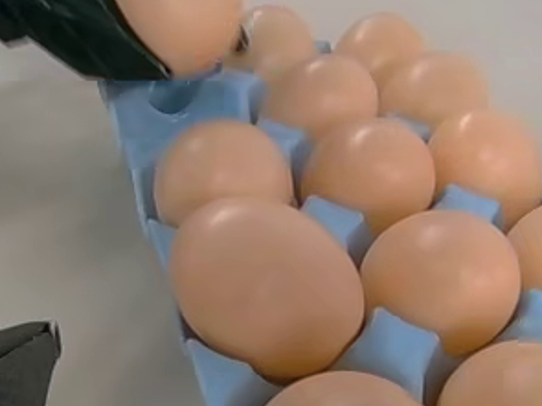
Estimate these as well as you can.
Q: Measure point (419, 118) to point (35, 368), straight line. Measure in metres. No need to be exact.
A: 0.21 m
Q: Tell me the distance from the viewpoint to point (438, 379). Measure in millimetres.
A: 173 mm
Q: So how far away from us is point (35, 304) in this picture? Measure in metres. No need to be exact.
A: 0.22 m
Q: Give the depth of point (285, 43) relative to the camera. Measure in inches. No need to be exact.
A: 12 in
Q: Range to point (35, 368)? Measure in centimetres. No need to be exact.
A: 9 cm
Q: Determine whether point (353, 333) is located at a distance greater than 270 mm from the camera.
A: no
